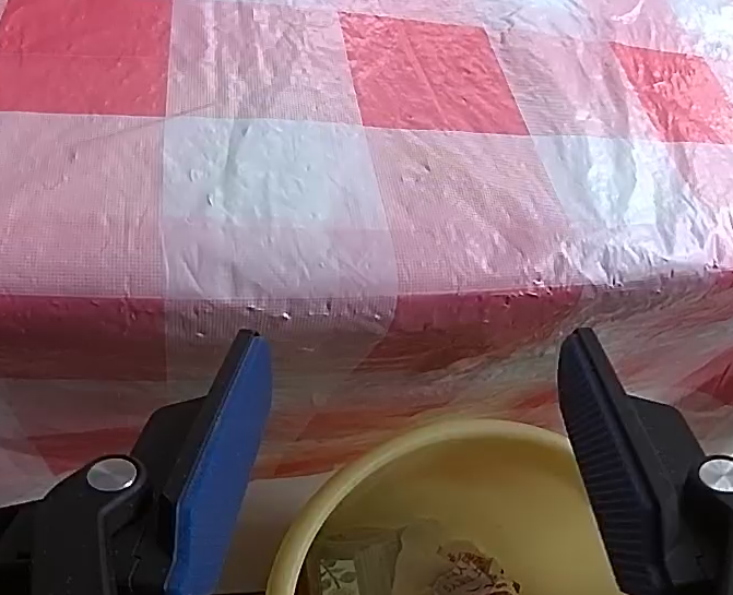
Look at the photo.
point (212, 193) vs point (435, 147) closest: point (212, 193)
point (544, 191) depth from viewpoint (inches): 7.8
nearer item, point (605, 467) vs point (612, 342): point (605, 467)
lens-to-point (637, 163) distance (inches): 8.6
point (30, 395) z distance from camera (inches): 7.5
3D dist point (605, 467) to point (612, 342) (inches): 5.8
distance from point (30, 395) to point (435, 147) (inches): 5.8
